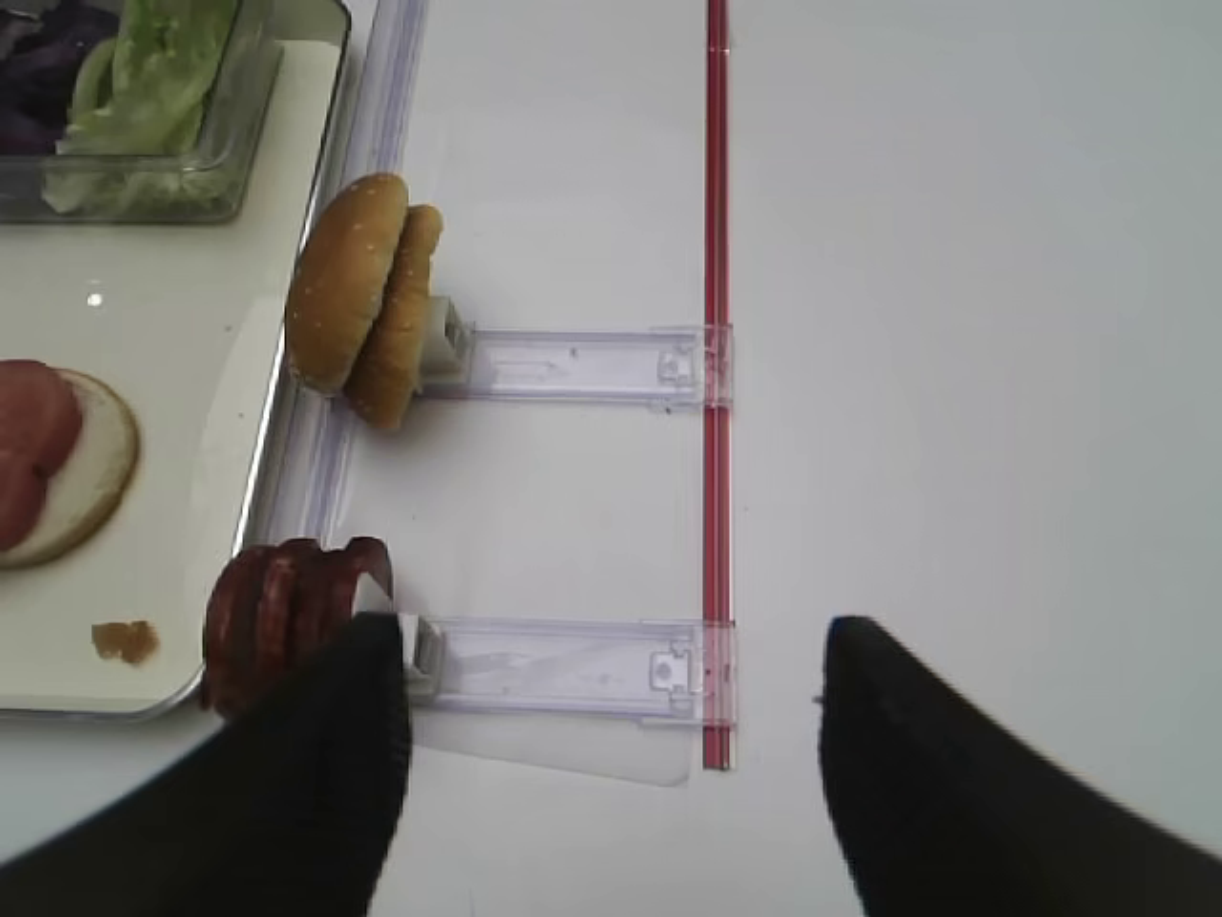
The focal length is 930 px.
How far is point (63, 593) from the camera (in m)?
0.373
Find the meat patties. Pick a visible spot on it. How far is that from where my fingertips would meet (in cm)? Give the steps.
Where the fingertips would meet: at (614, 687), depth ~ 11.9 cm
Meat patties: at (277, 612), depth ~ 30.7 cm
Ahead = object depth - fingertip depth = 30.7 - 11.9 = 18.8 cm
Right of the fingertips ~ -11.1 cm
Down from the fingertips ~ 2.7 cm
Distance = sqrt(ahead**2 + right**2 + down**2) = sqrt(18.8**2 + (-11.1)**2 + 2.7**2) = 22.0 cm
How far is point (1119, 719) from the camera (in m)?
0.339
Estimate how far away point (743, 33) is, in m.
0.487
